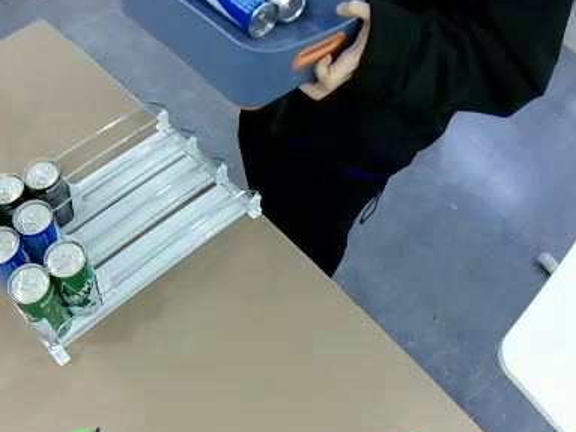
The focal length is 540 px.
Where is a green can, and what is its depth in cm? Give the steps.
Location: (65, 259)
Opposite edges: (54, 287), (92, 269)
Size in pixels = √((92 − 54)² + (287 − 269)²) = 42 px
Real size ≈ 5.2 cm
Distance from the camera = focal length × real size ÷ size in pixels = 540 × 5.2 ÷ 42 = 66.9 cm
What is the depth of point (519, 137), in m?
2.149
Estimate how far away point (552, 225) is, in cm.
196.5
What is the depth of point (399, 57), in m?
0.567
